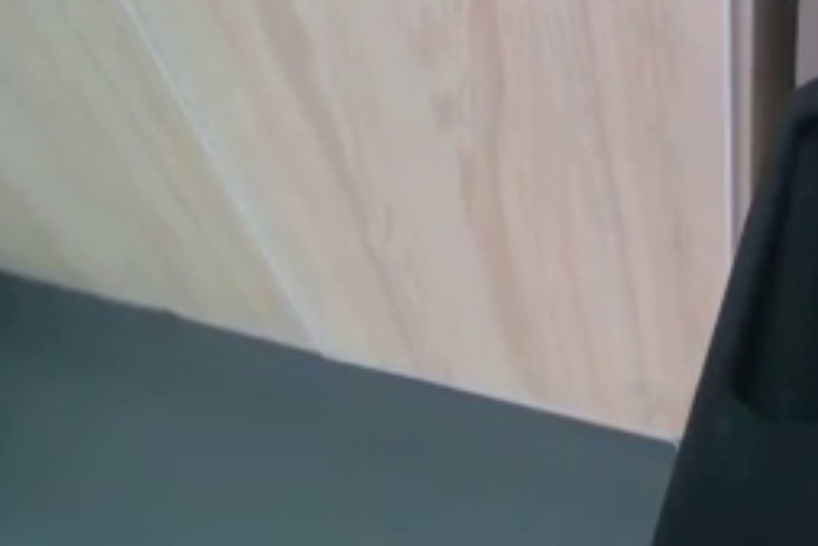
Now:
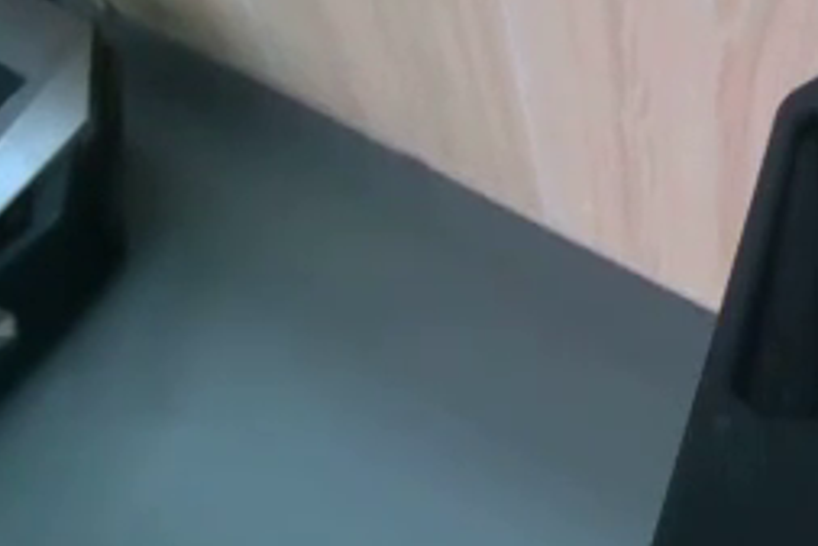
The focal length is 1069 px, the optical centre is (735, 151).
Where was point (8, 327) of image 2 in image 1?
out of view
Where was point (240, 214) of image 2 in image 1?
out of view
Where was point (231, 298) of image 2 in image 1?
out of view
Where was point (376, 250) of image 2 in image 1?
[130, 426]
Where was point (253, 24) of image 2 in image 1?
out of view
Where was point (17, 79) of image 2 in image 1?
out of view
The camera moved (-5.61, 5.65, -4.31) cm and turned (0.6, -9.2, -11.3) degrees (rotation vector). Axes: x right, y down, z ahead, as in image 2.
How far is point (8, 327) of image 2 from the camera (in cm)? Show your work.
Same point in image 1: out of view, so can't triangulate
Depth by eye ≈ 84.2 cm
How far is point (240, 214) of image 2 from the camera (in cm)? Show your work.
Same point in image 1: out of view, so can't triangulate
Depth by eye ≈ 103.6 cm
